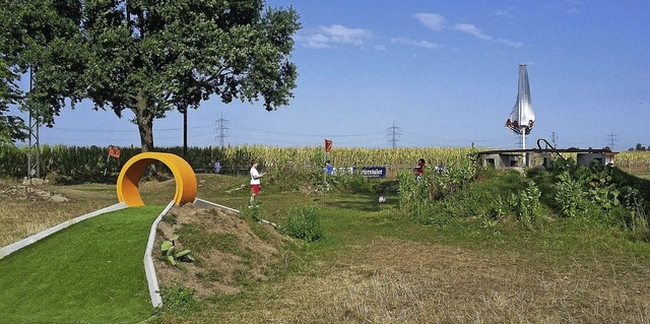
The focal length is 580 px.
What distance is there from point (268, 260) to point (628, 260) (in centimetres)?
719

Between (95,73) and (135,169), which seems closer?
(135,169)

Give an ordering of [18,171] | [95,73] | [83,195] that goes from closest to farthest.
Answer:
[83,195] < [95,73] < [18,171]

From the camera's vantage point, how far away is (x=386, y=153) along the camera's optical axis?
191 ft

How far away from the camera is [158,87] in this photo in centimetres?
3328

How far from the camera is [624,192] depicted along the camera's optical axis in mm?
16312

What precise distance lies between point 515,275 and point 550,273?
770 millimetres

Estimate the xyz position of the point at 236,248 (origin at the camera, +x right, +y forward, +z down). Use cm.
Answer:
(-179, 1174, 174)

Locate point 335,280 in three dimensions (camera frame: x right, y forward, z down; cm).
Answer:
(18, 988, 202)

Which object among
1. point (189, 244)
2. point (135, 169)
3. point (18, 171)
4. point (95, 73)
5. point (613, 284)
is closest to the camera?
point (613, 284)

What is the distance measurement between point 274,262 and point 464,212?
293 inches

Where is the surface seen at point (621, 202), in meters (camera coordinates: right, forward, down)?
(8.27, 16.25, 1.13)

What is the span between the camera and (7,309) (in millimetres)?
8531

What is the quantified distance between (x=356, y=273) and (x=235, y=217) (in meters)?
4.25

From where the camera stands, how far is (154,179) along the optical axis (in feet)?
125

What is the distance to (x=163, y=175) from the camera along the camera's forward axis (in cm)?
3950

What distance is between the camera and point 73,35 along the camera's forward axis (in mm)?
34094

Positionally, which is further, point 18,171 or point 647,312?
point 18,171

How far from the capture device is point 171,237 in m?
11.0

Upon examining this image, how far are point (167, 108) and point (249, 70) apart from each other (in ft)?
18.5

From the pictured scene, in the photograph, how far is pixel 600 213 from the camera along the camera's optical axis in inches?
614

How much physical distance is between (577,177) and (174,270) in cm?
1240

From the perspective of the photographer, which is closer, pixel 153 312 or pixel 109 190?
pixel 153 312
